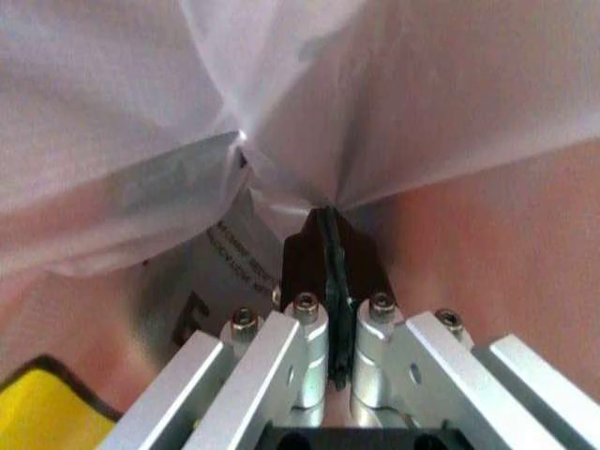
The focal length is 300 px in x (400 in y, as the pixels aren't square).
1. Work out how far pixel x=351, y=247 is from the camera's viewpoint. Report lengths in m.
0.117 metres
